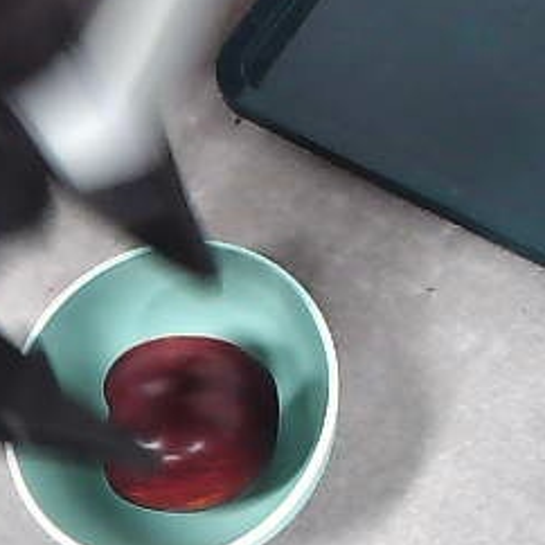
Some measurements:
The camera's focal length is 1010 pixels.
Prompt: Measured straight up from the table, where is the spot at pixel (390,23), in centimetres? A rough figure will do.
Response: 0 centimeters

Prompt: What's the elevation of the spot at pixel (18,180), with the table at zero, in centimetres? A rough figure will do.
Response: 18 centimeters

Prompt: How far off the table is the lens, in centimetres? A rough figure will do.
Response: 36 centimeters

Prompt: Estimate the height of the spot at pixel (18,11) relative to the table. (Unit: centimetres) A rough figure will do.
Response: 22 centimeters

